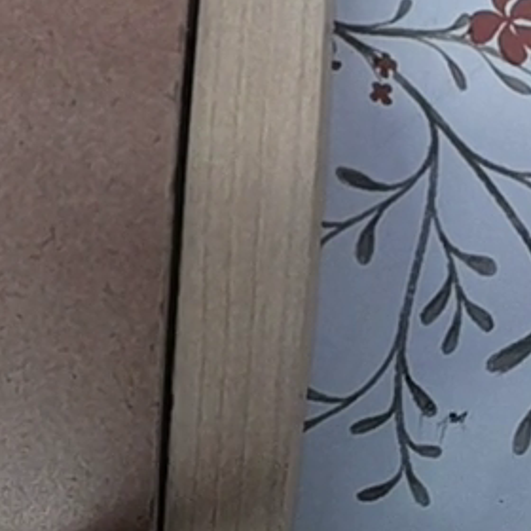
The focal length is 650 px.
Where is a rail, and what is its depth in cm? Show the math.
Pixel: (249, 236)
Endpoints: (176, 268), (316, 278)
Span in pixels = √((316 − 176)² + (278 − 268)²) = 140 px
True span ≈ 2.0 cm
Distance from the camera = focal length × true span / span in pixels = 650 × 2.0 / 140 = 9.3 cm
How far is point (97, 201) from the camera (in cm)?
9.7
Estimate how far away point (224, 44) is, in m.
0.091
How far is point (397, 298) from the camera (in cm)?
10.8
